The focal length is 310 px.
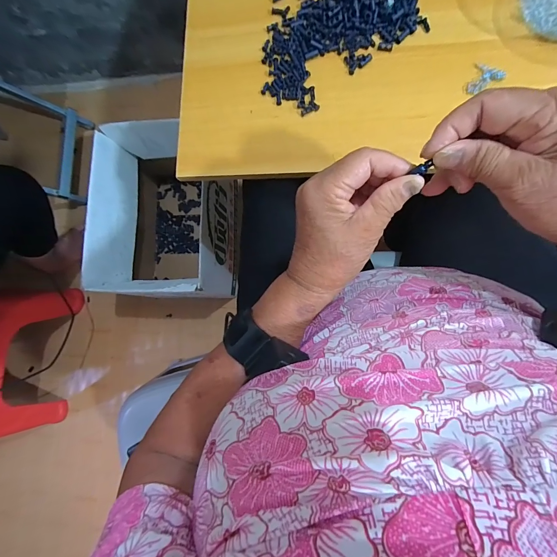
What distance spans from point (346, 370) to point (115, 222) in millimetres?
757

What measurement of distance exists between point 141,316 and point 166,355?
143mm

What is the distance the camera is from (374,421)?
160 millimetres

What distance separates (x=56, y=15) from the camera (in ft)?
2.80

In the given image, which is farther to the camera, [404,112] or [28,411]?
[28,411]

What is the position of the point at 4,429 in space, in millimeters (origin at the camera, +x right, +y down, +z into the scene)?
(-694, 382, 775)

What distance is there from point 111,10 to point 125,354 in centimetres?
96.6

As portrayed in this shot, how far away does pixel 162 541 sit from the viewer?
0.579 feet

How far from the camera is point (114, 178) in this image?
0.77 meters

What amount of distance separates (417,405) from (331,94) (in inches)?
15.27

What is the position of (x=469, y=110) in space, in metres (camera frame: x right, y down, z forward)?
(0.120, -0.105, 0.192)

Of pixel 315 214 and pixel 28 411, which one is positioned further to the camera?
pixel 28 411

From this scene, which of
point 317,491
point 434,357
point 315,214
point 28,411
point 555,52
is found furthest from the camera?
point 28,411

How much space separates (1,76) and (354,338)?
1513 millimetres

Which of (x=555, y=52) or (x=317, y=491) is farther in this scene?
(x=555, y=52)

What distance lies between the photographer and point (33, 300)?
796 mm

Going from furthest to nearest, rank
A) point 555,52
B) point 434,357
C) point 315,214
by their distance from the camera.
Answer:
1. point 555,52
2. point 315,214
3. point 434,357

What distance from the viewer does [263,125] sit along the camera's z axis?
41.3cm

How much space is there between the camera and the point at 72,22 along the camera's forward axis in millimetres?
879

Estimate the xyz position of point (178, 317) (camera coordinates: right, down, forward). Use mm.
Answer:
(-308, 120, 943)

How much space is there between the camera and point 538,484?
12.9 centimetres

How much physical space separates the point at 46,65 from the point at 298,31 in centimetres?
108.3

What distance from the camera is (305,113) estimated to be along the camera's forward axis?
40.4 cm
